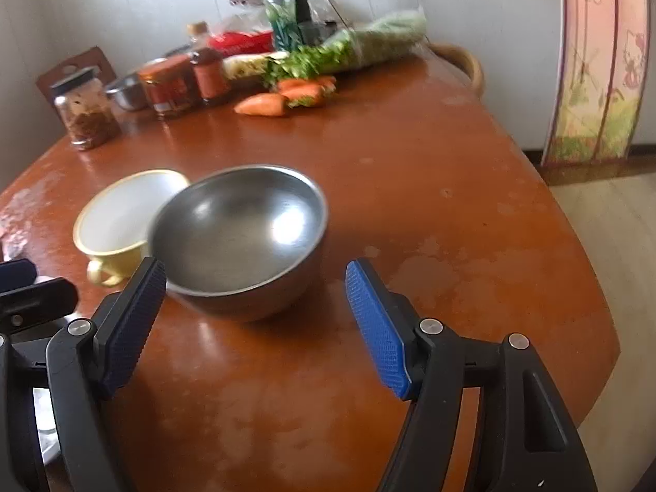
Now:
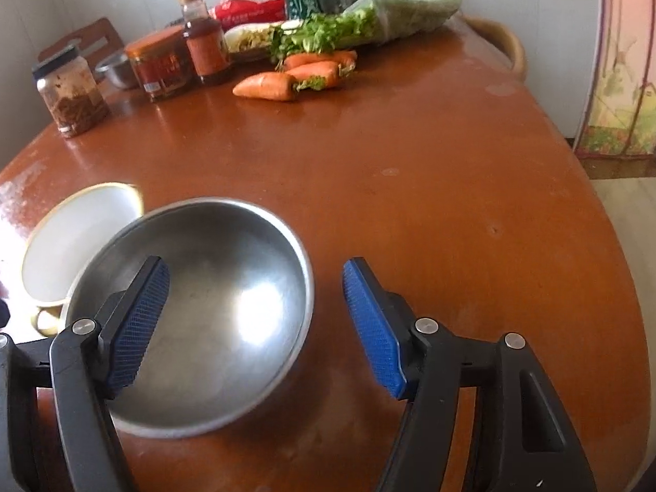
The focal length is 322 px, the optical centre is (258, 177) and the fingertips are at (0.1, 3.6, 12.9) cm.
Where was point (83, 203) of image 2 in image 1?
[129, 187]
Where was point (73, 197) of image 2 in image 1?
[119, 183]
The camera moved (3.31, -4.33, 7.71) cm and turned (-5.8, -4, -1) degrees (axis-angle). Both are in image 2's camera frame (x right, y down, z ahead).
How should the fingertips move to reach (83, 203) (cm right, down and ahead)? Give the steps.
Same point in image 1: (129, 187)
Lens distortion: too large to triangulate
Depth by eye ≈ 23.6 cm
Right of the camera ≈ -14.4 cm
Down from the camera ≈ 2.2 cm
Offset = (right, down, depth) - fingertips = (-14.4, 2.2, 23.6) - (0.1, 3.6, 12.9) = (-14.5, -1.4, 10.7) cm
Between the fingers? no
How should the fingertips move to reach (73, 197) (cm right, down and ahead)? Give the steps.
Same point in image 1: (119, 183)
Lens distortion: too large to triangulate
Depth by eye ≈ 23.5 cm
Right of the camera ≈ -15.4 cm
Down from the camera ≈ 1.7 cm
Offset = (right, down, depth) - fingertips = (-15.4, 1.7, 23.5) - (0.1, 3.6, 12.9) = (-15.5, -1.9, 10.6) cm
Between the fingers? no
